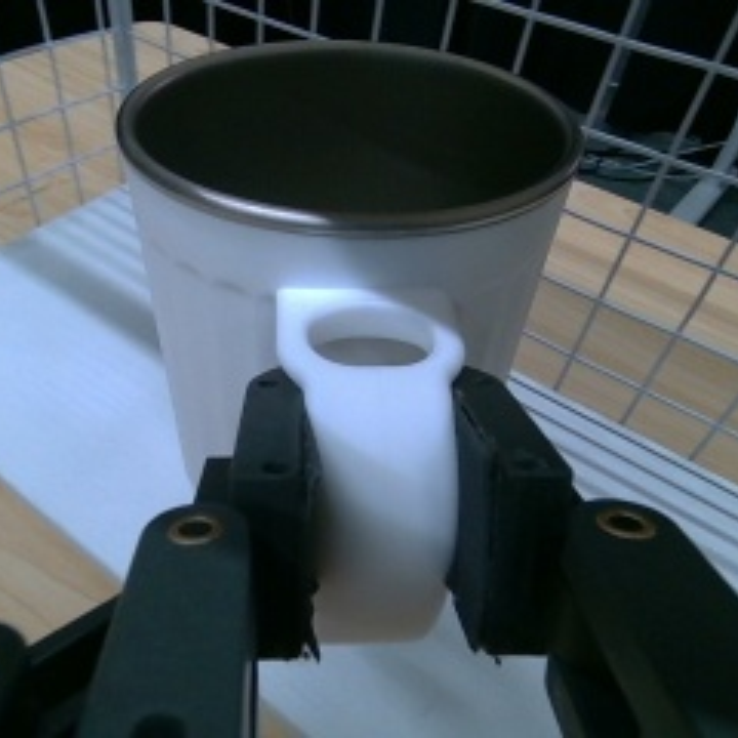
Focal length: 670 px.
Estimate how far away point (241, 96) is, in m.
0.16
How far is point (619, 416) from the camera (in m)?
0.27
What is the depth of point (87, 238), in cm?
30.1
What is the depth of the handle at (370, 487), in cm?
8.9
